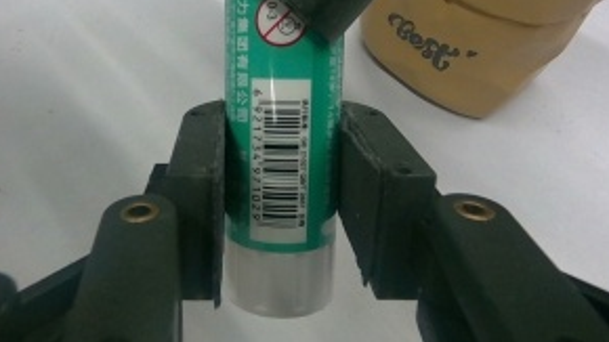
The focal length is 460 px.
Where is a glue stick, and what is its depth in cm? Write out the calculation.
Position in the image: (282, 61)
Opposite edges: (229, 137), (337, 137)
Apparent size = 337 - 229 = 108 px
True size ≈ 2.1 cm
Distance from the camera = focal length × true size / apparent size = 460 × 2.1 / 108 = 8.9 cm
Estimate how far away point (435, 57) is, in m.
0.182
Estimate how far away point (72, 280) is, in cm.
6.5
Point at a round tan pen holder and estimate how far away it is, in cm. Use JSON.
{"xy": [471, 19], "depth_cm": 16.2}
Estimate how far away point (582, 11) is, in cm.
15.2
